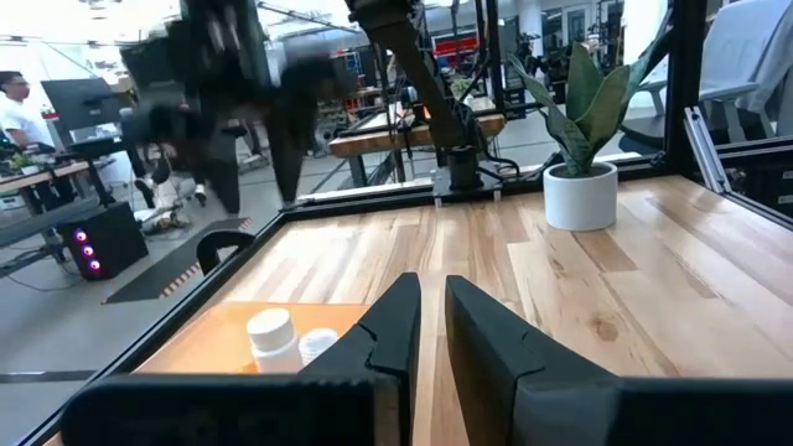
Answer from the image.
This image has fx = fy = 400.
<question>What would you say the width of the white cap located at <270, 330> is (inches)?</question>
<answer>1.3</answer>
